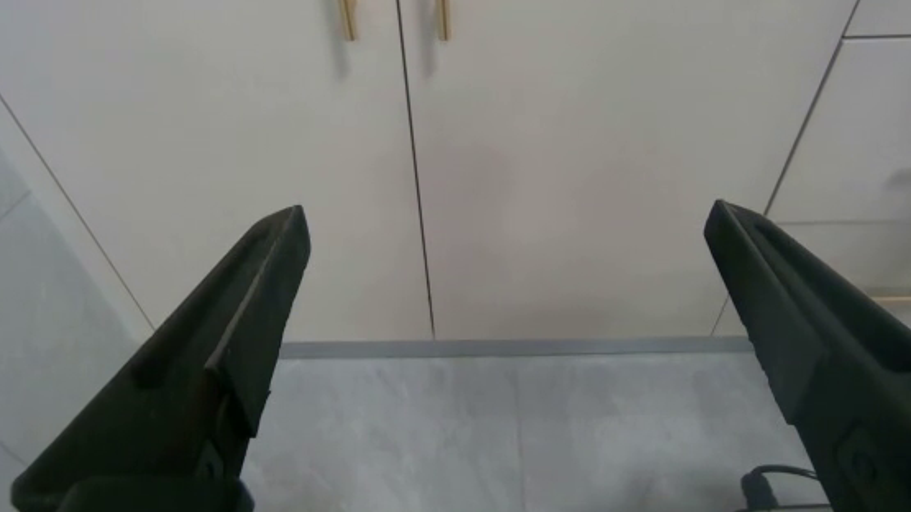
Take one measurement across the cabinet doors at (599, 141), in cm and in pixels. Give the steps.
Actual size ≈ 39.6 cm
Opposite edges: (417, 141), (791, 141)
Apparent size = 791 - 417 = 374 px
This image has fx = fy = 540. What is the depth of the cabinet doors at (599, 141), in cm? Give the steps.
Distance from the camera = focal length · actual size / apparent size = 540 · 39.6 / 374 = 57.2 cm
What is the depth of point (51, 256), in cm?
63.7
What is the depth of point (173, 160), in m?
0.576
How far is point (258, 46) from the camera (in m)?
0.496
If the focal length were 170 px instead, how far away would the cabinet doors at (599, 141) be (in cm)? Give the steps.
Distance from the camera = focal length · actual size / apparent size = 170 · 39.6 / 374 = 18.0 cm
